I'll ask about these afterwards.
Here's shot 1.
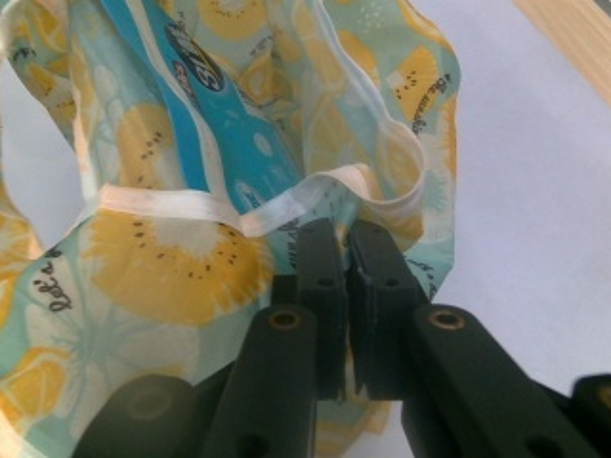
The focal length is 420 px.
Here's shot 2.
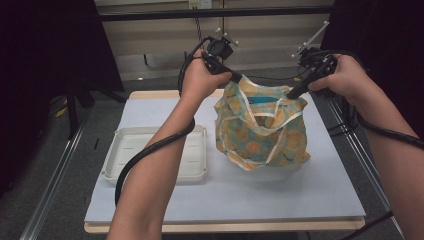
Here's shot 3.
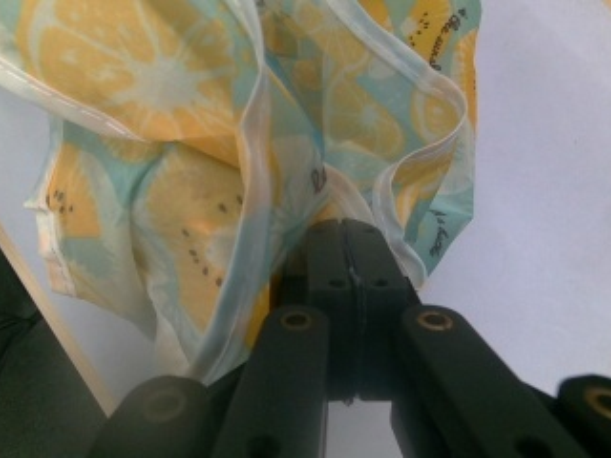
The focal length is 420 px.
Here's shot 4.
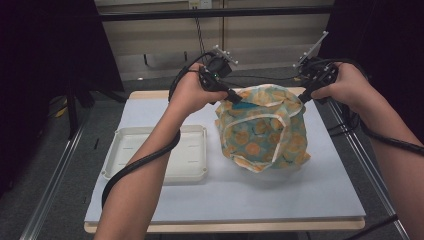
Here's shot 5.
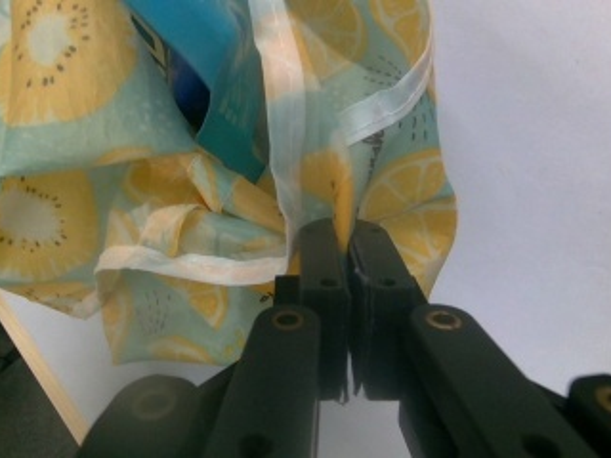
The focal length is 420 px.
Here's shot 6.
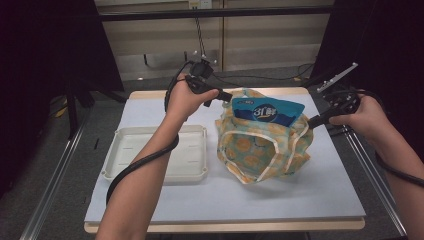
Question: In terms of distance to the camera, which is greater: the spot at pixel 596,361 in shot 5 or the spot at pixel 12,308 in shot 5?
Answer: spot at pixel 12,308 in shot 5

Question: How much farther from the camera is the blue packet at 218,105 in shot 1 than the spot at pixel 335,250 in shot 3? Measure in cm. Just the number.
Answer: 7.1

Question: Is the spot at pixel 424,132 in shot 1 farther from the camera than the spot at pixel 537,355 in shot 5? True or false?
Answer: false

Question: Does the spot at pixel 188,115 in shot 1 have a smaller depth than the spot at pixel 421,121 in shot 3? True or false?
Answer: true

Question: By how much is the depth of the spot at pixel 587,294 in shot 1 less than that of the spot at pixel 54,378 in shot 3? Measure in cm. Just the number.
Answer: 11.9

